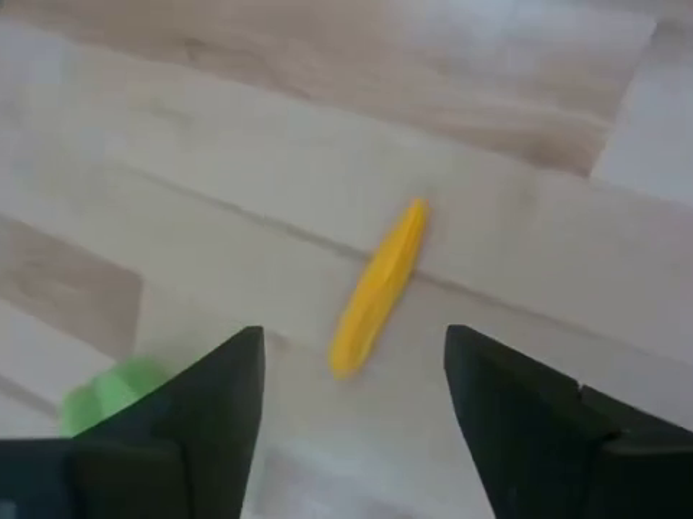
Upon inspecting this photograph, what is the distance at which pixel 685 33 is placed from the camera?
0.423ft

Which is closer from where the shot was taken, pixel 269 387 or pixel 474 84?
pixel 474 84

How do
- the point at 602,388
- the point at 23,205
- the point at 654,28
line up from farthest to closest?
the point at 23,205
the point at 602,388
the point at 654,28

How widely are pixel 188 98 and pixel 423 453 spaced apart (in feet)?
0.53

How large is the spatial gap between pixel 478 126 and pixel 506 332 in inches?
2.64

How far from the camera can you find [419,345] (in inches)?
6.62

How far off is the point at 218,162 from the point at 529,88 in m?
0.11

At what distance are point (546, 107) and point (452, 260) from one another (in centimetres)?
5.3

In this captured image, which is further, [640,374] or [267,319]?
[267,319]

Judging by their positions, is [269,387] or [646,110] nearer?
[646,110]

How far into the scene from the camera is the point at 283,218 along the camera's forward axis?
17.3 cm

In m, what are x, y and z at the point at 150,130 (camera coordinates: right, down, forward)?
(-0.078, -0.052, 0.182)

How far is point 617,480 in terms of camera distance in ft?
0.19

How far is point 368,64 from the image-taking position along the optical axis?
0.503 ft

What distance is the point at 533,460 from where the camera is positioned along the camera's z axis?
0.07 meters

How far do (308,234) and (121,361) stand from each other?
0.377 feet

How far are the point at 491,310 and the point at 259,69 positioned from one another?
0.12m

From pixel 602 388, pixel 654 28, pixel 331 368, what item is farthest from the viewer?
pixel 331 368

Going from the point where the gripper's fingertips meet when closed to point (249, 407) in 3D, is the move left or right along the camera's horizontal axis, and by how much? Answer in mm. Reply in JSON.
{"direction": "left", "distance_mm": 21}

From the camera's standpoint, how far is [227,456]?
0.242 feet

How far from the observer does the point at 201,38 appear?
0.17 metres

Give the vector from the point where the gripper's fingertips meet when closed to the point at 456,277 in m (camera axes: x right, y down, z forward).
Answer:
(0.034, -0.013, 0.050)

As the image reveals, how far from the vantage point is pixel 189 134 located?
0.18 metres

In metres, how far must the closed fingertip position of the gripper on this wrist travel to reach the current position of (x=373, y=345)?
0.07

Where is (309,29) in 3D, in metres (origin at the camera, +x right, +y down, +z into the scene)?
(-0.013, -0.077, 0.157)

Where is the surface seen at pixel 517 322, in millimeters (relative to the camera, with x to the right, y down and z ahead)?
(55, 20, 157)

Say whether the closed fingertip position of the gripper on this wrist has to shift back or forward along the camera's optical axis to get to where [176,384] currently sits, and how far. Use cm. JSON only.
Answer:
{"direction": "back", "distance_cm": 3.7}
